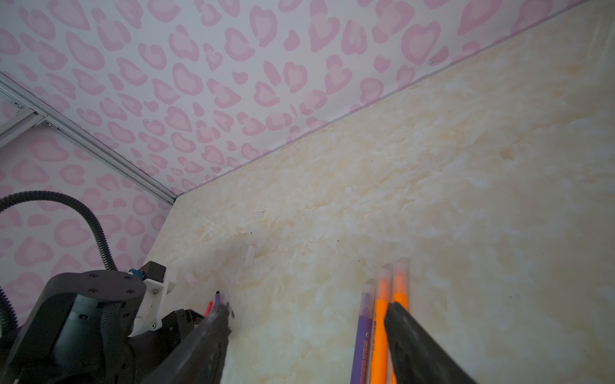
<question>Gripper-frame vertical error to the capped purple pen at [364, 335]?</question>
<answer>It's 16.0 centimeters down.</answer>
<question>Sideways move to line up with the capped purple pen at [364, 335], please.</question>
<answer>7.0 centimeters to the right, approximately.</answer>
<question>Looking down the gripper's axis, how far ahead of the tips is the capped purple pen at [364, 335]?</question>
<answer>8.9 centimeters.</answer>
